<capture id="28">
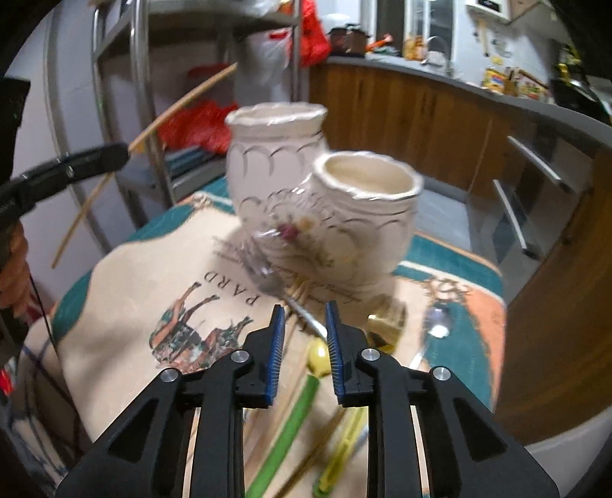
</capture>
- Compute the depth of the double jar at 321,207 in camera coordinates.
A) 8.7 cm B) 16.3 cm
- B) 16.3 cm
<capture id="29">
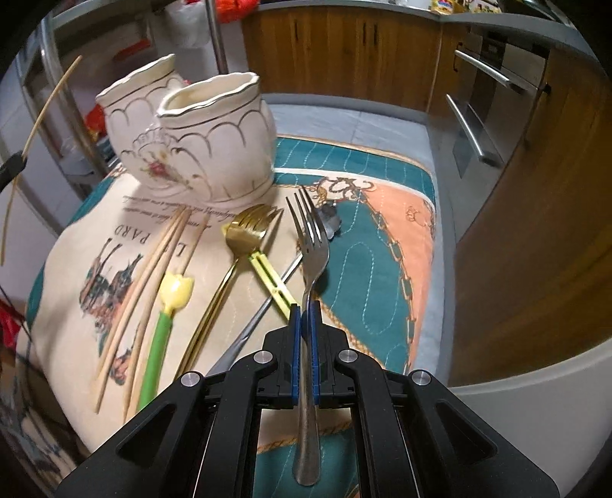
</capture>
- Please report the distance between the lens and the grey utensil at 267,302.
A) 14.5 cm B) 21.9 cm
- A) 14.5 cm
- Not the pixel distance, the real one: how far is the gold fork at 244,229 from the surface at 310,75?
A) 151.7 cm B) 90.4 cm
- A) 151.7 cm
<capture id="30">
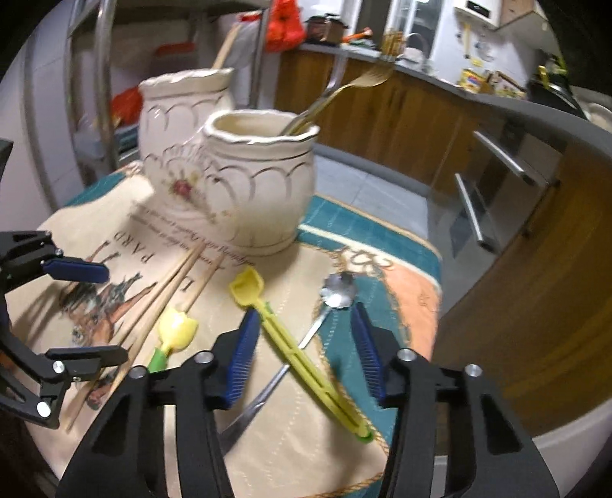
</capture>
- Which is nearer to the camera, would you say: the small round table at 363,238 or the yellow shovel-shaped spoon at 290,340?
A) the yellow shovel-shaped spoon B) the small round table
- A) the yellow shovel-shaped spoon
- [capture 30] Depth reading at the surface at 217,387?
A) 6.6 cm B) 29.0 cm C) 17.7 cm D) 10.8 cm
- A) 6.6 cm
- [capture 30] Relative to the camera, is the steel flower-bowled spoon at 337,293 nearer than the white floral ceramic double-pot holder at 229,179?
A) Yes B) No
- B) No
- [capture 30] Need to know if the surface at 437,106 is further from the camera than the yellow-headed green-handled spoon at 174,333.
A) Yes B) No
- A) Yes
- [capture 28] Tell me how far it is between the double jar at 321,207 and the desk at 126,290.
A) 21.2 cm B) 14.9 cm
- A) 21.2 cm
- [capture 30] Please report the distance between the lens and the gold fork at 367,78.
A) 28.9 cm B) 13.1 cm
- B) 13.1 cm
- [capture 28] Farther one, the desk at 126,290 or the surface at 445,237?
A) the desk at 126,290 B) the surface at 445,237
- B) the surface at 445,237
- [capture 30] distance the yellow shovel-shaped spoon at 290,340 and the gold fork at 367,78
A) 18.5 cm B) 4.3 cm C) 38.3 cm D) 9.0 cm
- A) 18.5 cm
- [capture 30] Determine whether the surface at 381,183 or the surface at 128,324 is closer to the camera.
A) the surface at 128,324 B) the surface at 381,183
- A) the surface at 128,324
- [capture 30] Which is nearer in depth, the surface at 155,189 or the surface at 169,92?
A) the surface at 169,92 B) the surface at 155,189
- A) the surface at 169,92
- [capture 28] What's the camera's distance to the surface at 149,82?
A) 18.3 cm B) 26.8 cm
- B) 26.8 cm
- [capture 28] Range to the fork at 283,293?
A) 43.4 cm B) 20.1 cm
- B) 20.1 cm
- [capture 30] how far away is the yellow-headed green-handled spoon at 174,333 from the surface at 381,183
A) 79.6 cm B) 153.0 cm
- B) 153.0 cm
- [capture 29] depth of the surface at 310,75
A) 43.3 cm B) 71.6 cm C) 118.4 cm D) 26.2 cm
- C) 118.4 cm
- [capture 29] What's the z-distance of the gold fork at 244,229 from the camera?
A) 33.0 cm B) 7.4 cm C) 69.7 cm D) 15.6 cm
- D) 15.6 cm
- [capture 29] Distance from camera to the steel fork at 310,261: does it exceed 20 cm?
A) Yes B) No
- B) No
